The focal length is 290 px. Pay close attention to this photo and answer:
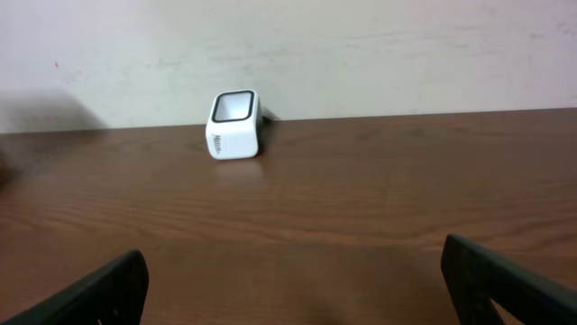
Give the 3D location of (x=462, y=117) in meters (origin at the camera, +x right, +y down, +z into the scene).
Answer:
(0.327, -0.080, 0.536)

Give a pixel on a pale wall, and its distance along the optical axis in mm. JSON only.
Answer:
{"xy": [361, 54], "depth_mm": 536}

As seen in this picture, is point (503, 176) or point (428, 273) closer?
point (428, 273)

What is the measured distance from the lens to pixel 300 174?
17.65 inches

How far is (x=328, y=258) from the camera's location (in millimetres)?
306

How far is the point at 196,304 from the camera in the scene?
0.280 metres

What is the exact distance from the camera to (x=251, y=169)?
48.2 centimetres

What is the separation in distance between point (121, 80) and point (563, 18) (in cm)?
83.6

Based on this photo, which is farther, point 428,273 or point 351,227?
point 351,227

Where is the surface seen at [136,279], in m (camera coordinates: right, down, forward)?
(-0.046, 0.037, 0.090)

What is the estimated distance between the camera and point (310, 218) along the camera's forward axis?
0.361 meters

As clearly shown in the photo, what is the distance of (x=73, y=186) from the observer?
509 mm

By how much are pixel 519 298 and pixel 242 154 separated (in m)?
0.462

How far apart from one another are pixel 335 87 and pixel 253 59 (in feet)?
0.563

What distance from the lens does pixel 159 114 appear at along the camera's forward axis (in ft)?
2.271

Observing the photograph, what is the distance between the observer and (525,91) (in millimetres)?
515

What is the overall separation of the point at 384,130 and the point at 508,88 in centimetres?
23.0

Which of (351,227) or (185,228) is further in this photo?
(185,228)
